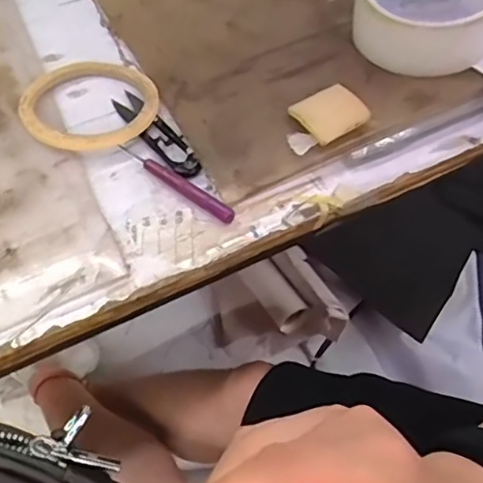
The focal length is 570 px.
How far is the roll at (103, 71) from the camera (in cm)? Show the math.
Opposite edges: (18, 107), (159, 106)
Actual span ≈ 10.1 cm
Span in the image = √((159 − 18)² + (107 − 106)²) = 141 px
Depth = focal length × actual span ÷ span in the image = 570 × 10.1 ÷ 141 = 40.8 cm
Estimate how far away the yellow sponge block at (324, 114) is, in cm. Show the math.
Opposite edges: (287, 109), (370, 115)
Actual span ≈ 5.3 cm
Span in the image = √((370 − 287)² + (115 − 109)²) = 83 px
Depth = focal length × actual span ÷ span in the image = 570 × 5.3 ÷ 83 = 36.4 cm
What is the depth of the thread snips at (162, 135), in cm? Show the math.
Opposite edges: (112, 98), (192, 177)
Actual span ≈ 7.6 cm
Span in the image = √((192 − 112)² + (177 − 98)²) = 112 px
Depth = focal length × actual span ÷ span in the image = 570 × 7.6 ÷ 112 = 38.7 cm
